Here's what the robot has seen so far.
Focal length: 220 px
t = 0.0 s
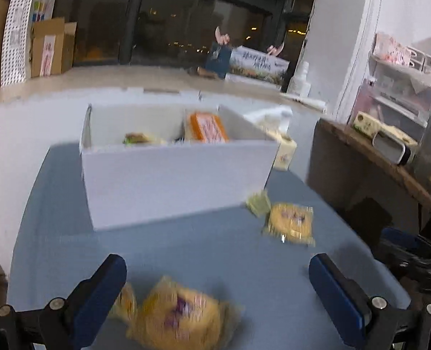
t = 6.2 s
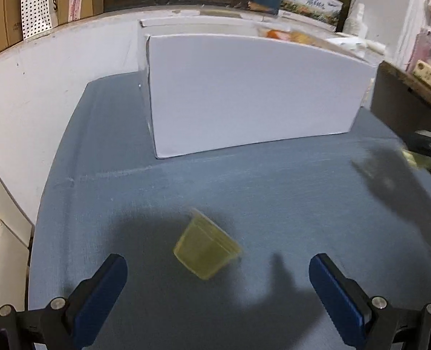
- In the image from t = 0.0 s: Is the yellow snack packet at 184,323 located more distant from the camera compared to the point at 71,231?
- No
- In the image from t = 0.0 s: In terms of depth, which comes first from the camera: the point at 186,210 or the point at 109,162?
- The point at 109,162
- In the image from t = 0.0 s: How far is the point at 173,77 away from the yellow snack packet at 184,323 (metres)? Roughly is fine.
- Approximately 0.71 meters
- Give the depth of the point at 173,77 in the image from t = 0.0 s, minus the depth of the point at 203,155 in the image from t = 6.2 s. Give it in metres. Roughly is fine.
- 0.46 meters
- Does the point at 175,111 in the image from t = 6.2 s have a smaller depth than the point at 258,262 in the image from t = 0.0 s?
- Yes
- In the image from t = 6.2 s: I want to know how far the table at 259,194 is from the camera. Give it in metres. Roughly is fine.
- Approximately 0.19 meters
